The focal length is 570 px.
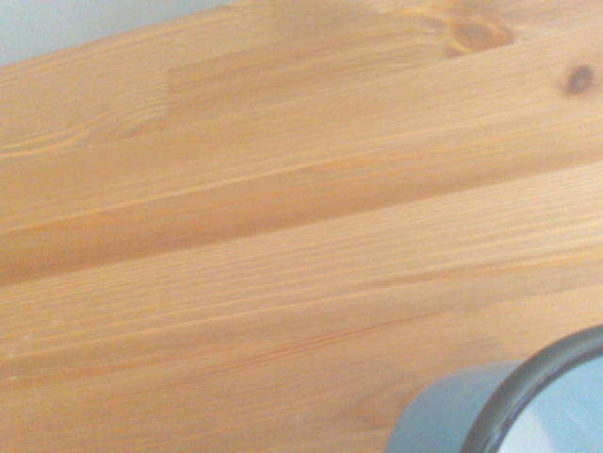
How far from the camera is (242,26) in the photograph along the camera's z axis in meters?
0.358

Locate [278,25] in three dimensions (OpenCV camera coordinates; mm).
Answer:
(-12, -129, 352)

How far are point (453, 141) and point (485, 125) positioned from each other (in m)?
0.018

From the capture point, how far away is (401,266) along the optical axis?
27.7 centimetres

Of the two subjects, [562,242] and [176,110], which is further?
[176,110]

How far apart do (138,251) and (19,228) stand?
79 mm

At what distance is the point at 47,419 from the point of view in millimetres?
282

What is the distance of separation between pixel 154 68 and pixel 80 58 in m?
0.056

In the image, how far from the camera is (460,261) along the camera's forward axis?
0.893ft

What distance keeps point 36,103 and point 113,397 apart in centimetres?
20.4

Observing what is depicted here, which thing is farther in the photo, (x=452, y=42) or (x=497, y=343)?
(x=452, y=42)

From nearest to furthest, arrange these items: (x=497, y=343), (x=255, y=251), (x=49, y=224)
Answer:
(x=497, y=343), (x=255, y=251), (x=49, y=224)

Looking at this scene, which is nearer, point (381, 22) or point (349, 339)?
point (349, 339)

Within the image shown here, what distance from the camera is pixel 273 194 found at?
30.8 cm

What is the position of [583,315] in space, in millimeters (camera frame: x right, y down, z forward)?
(125, 36, 252)

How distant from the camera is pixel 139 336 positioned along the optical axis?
0.290 m

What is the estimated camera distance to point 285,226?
0.299 m

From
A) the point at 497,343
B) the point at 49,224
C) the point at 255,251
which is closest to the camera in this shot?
the point at 497,343

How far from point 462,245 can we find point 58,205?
0.747ft

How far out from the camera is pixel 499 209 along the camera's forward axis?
27.8 centimetres

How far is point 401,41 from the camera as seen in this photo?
1.075 feet

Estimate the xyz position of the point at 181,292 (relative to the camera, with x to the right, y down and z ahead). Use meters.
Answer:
(-0.061, 0.030, 0.296)

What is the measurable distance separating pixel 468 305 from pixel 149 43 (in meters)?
0.256
